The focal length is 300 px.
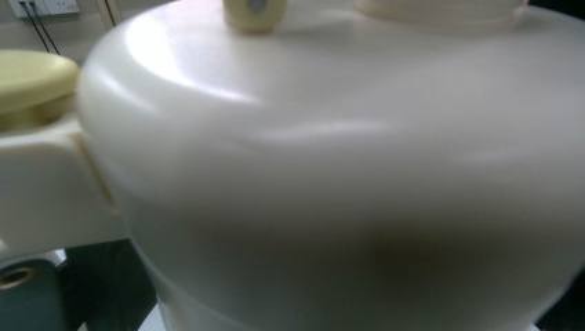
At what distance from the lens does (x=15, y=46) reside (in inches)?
37.43

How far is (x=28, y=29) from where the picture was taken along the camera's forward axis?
37.48 inches

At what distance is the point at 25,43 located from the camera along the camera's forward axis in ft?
3.153

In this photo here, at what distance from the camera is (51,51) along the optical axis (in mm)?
1014
